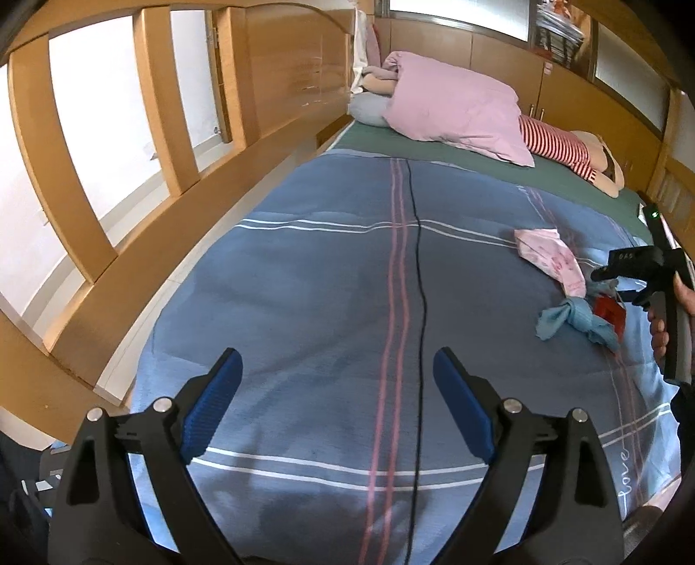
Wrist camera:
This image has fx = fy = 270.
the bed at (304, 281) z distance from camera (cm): 29.7
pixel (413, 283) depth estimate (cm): 29.4
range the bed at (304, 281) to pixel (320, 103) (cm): 53.0
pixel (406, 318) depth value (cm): 26.2
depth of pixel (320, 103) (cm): 57.6
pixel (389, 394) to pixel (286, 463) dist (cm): 10.3
